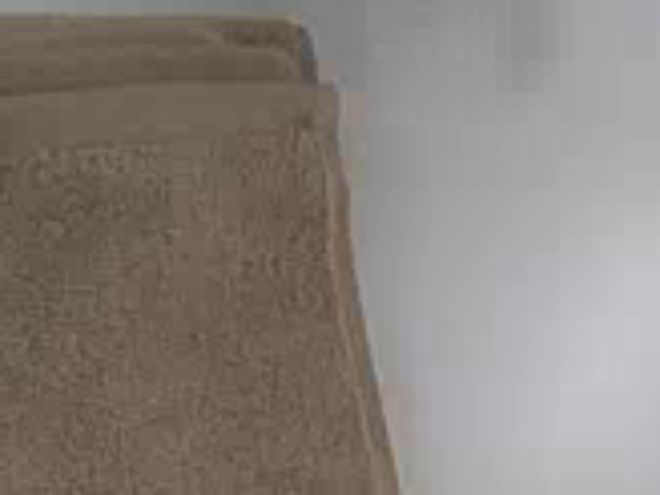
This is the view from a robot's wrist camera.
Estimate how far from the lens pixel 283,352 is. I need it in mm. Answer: around 276 millimeters
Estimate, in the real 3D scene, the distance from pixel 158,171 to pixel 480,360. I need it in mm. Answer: around 152 millimeters
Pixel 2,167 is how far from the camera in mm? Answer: around 240 millimeters
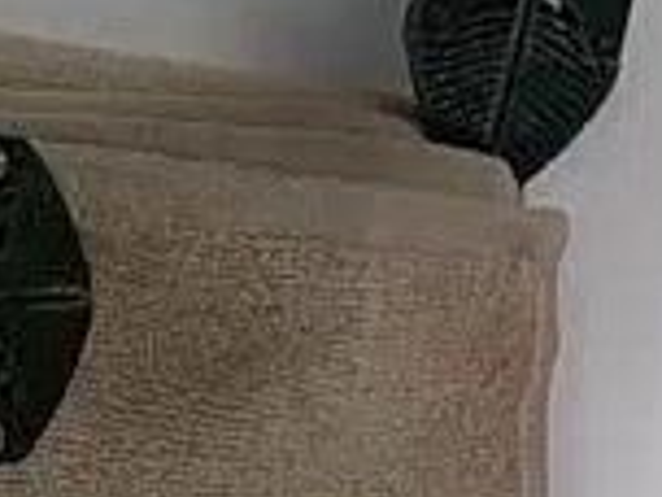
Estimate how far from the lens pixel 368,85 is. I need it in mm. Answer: around 277 millimeters
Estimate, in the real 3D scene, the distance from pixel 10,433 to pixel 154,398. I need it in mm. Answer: around 54 millimeters
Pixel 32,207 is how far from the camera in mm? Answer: around 184 millimeters
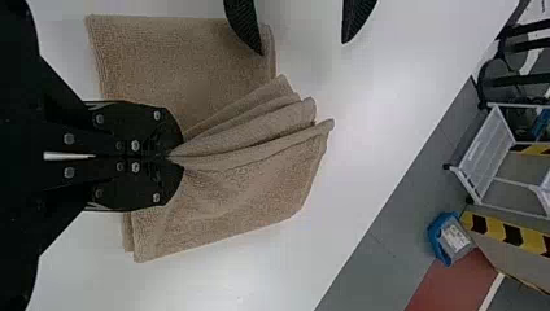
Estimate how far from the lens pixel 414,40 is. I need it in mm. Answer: around 438 millimeters
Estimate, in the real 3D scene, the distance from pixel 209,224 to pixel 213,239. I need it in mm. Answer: around 20 millimeters
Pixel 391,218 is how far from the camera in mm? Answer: around 1660 millimeters
